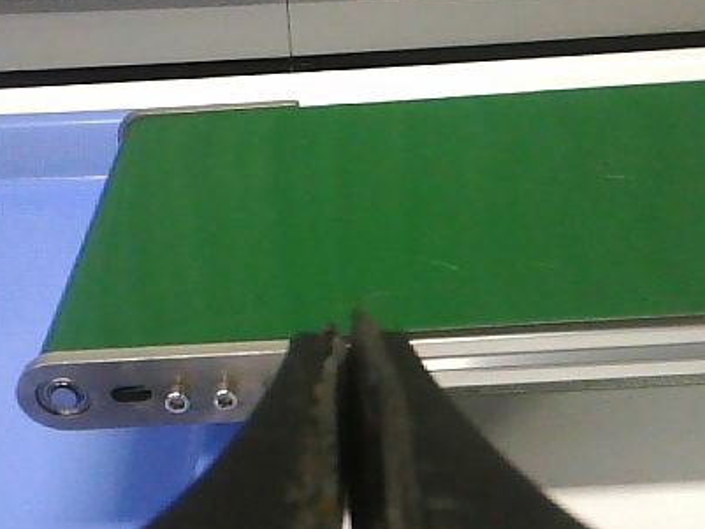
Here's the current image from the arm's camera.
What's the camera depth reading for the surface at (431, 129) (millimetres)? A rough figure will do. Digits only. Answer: 346
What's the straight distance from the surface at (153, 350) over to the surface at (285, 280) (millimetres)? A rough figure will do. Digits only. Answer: 47
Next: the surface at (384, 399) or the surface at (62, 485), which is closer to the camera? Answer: surface at (384, 399)
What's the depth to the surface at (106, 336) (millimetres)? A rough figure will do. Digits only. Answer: 255
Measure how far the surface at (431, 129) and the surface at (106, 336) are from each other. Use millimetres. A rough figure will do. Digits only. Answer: 157
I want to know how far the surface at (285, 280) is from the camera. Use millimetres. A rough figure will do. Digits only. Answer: 273
